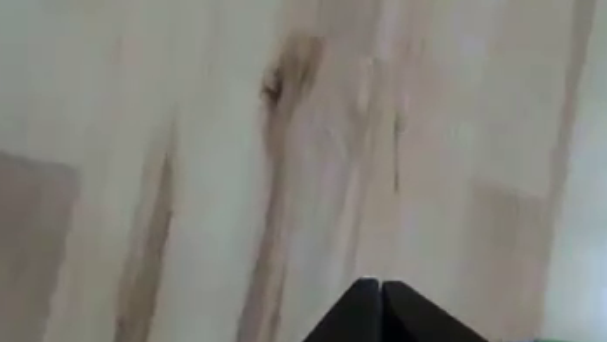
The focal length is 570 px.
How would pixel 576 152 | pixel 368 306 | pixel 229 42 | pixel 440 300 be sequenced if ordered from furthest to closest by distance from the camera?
pixel 576 152 → pixel 440 300 → pixel 229 42 → pixel 368 306

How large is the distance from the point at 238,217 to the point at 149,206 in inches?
1.03

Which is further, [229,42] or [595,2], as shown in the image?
[595,2]

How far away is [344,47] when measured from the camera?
190mm

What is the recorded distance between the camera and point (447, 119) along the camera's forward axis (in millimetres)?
208

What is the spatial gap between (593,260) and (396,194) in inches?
4.39

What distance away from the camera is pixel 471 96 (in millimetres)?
214

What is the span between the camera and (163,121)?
0.532 feet

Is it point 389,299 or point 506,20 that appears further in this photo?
point 506,20

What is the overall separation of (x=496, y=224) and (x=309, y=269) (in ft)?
0.272

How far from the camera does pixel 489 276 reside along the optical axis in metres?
0.214

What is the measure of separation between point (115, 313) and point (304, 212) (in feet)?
0.207

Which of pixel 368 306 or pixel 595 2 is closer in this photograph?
pixel 368 306

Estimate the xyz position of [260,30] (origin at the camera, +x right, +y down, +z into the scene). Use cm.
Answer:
(-1.3, -4.2, 17.7)

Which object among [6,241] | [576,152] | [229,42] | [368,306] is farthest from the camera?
[576,152]

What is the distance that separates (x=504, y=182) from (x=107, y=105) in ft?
0.487

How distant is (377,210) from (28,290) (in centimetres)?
10.7

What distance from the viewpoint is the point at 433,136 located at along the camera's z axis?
0.671 ft

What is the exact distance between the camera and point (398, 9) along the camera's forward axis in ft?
0.658

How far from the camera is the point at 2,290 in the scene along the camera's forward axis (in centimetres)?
14.2

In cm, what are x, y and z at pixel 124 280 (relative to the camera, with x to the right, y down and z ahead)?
(-4.8, 3.0, 15.5)

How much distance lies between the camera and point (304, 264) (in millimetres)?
179

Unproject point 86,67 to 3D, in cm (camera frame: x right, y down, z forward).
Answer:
(-5.7, -2.7, 15.4)
